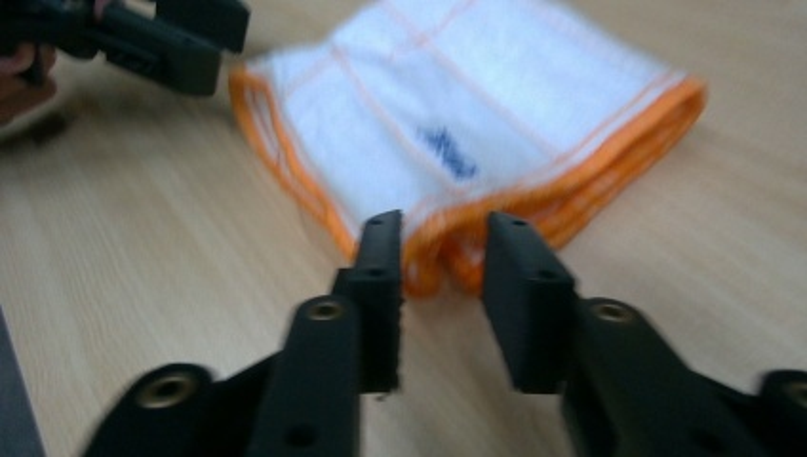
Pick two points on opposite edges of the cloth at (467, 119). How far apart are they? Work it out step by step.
Real span: about 13.7 cm
Endpoints: (305, 206), (618, 40)
Span in the image = sqrt((618 - 305)^2 + (206 - 40)^2) = 354 px
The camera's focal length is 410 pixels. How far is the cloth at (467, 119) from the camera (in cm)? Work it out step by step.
Distance from the camera = focal length * real span / span in the image = 410 * 13.7 / 354 = 15.9 cm
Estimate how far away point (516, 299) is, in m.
0.077
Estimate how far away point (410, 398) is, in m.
0.128
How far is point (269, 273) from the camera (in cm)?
15.9
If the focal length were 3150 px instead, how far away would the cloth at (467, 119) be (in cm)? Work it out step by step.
Distance from the camera = focal length * real span / span in the image = 3150 * 13.7 / 354 = 121.9 cm
